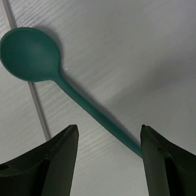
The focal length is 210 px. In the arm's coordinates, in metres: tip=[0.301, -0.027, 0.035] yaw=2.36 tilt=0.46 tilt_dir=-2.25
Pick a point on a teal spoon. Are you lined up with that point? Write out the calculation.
Teal spoon: pixel (28, 54)
Spot straight below the gripper: (110, 110)
Error right in the image ≈ -0.059 m
Error up in the image ≈ 0.051 m
Image right, in the arm's axes = (cos(yaw), sin(yaw)) = (cos(2.36), sin(2.36)) = (-0.710, 0.704)
Image up, in the arm's axes = (-sin(yaw), cos(yaw)) = (-0.704, -0.710)
Move = error right · image right + error up · image up = -0.059 · (-0.710, 0.704) + 0.051 · (-0.704, -0.710) = (0.006, -0.078) m
Goal = tip + move = (0.301, -0.027) + (0.006, -0.078) = (0.307, -0.105) m
Length of the move = √(0.006² + (-0.078)²) = 0.078 m
Lined up (within 0.02 m)? 0.078 ≥ 0.02, so no
